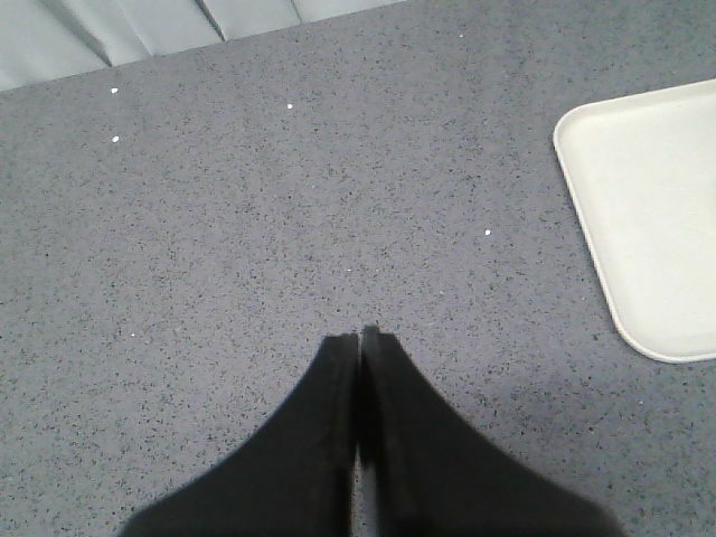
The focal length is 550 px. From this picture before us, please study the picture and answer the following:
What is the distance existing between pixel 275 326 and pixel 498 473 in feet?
1.216

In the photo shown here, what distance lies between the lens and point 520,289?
1.316 feet

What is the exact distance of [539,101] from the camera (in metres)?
0.485

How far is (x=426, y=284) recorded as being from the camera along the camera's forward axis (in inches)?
16.48

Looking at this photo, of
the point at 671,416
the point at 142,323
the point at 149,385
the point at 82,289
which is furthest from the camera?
the point at 82,289

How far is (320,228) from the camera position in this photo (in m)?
0.465

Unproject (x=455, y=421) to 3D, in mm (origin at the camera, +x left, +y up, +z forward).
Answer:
(-14, -26, 82)

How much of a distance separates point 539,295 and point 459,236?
7.7 cm

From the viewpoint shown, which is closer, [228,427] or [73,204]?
[228,427]

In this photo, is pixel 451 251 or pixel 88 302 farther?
pixel 88 302

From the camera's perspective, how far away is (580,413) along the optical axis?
35.1 cm

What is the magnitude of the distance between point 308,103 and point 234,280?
0.198m

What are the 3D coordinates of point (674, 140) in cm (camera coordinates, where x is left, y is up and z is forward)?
(-24.6, 8.1, 43.2)

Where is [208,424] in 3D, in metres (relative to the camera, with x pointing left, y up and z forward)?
(0.109, -0.131, 0.399)

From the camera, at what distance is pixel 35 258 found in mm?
516

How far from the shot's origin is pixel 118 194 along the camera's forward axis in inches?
21.11

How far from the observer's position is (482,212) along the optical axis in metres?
0.440

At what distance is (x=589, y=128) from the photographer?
0.455 meters

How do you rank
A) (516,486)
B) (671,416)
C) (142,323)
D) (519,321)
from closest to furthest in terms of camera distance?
(516,486) → (671,416) → (519,321) → (142,323)

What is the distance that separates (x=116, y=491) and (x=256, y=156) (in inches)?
11.81

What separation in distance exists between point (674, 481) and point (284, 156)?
38.9 centimetres

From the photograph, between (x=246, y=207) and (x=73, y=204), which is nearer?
(x=246, y=207)

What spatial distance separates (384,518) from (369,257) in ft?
1.208
